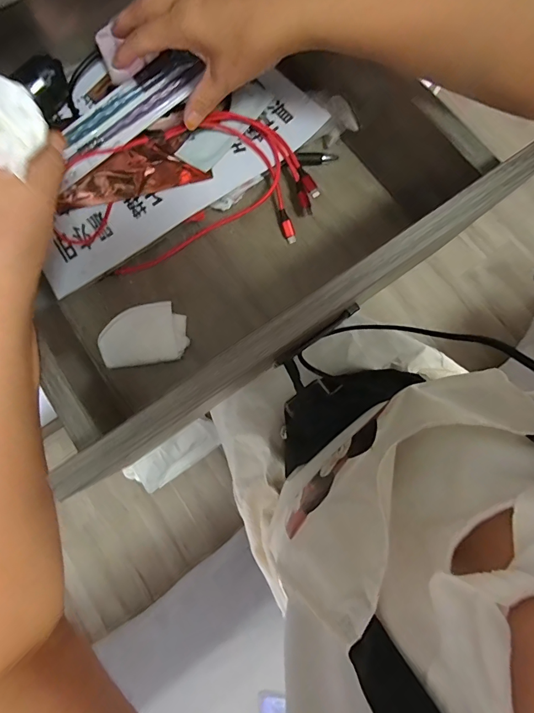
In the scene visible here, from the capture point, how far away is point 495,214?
1.222m

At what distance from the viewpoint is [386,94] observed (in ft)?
0.991

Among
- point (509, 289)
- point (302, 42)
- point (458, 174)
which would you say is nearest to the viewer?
point (302, 42)

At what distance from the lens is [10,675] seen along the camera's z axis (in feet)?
0.592

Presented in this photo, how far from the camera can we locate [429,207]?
0.353m

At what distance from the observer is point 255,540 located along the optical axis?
0.532 metres

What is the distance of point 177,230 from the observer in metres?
0.348

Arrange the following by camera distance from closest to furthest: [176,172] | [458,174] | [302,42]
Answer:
[302,42]
[458,174]
[176,172]

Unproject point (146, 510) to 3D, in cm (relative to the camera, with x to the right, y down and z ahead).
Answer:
(-31.7, 38.3, 101.9)

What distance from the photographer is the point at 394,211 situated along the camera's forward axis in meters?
0.374

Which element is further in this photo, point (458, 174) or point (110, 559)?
point (110, 559)

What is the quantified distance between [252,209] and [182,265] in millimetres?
86

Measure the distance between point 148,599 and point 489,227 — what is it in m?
1.366

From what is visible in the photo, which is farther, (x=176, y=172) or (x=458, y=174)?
(x=176, y=172)

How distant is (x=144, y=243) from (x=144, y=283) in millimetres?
37

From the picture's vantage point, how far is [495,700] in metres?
0.167

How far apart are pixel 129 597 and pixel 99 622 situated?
0.112 m

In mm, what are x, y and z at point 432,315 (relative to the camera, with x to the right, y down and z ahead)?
(459, -128, 1180)

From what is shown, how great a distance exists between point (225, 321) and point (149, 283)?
3.08 inches

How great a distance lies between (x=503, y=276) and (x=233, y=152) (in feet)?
3.660

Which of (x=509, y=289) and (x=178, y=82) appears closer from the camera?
(x=178, y=82)

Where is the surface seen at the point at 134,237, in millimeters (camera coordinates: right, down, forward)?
(-123, -111, 338)

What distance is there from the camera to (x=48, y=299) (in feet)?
1.018
